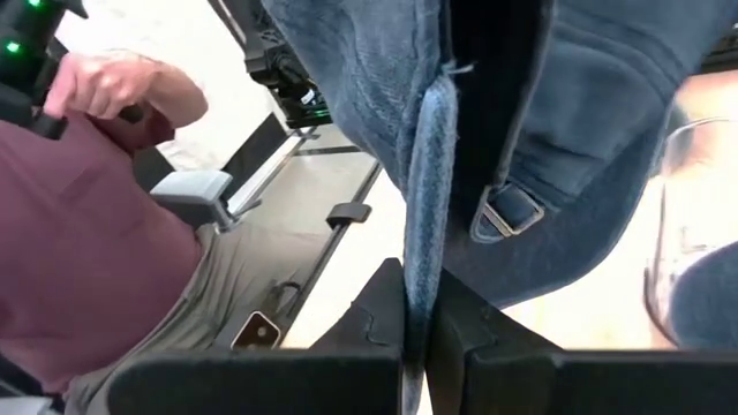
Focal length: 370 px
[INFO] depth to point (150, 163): 73.7 inches
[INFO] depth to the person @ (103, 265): 26.2 inches
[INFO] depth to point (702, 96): 15.4 inches
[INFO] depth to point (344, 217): 18.6 inches
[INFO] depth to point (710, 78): 15.9 inches
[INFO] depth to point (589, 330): 10.6 inches
